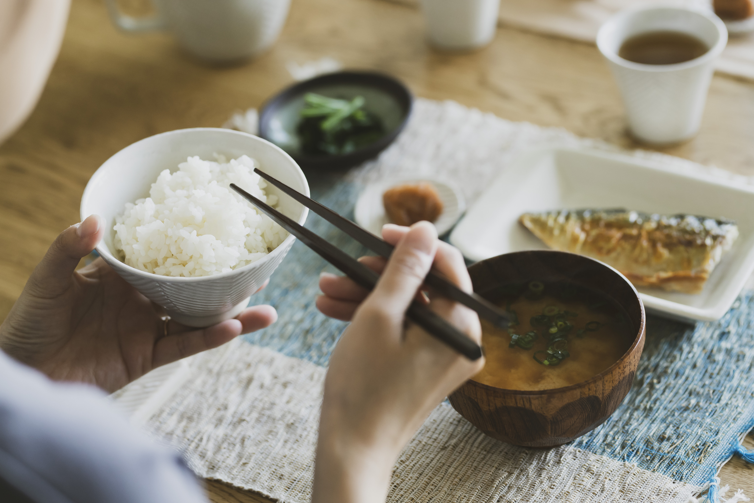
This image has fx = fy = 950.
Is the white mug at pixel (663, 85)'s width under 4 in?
yes
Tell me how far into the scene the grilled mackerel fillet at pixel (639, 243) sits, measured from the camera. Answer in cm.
61.6 cm, roughly.
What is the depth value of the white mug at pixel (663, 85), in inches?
Its depth is about 27.3 in.
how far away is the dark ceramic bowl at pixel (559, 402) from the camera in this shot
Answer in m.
The dark ceramic bowl at pixel (559, 402) sits about 0.464 m away.
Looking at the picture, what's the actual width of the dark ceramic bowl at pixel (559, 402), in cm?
I'd estimate 9.9 cm.
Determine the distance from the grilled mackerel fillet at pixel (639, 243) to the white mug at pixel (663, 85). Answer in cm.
Roughly 14.4 cm.
